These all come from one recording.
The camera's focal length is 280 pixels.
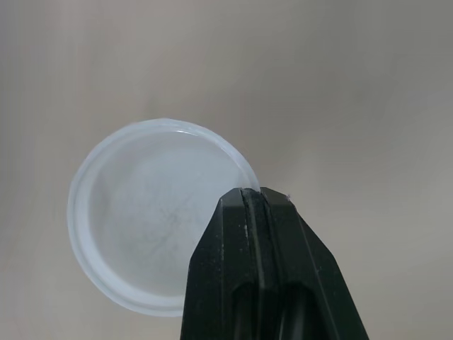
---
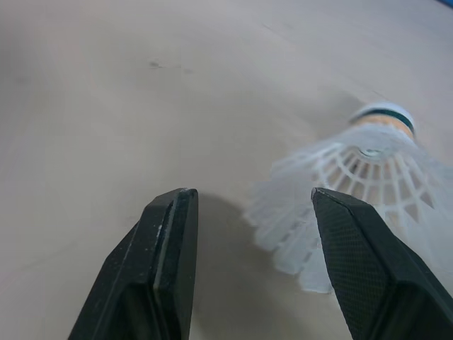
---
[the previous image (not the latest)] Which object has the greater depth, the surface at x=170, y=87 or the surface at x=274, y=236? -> The surface at x=170, y=87
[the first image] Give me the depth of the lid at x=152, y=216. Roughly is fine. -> Approx. 11 cm
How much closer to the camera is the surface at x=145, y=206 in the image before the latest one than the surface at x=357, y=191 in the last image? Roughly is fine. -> 2 cm
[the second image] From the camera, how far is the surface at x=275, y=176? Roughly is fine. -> Approx. 12 cm
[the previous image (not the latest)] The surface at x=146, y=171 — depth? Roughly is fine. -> Approx. 11 cm
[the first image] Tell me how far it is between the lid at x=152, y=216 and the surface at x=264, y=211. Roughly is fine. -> Approx. 6 cm
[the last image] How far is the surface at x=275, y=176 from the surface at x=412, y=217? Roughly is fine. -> Approx. 6 cm
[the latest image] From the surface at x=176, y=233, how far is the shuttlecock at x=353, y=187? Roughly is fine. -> Approx. 10 cm
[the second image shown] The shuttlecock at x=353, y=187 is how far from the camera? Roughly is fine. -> Approx. 13 cm
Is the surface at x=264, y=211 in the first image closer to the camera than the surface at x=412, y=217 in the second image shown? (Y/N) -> Y
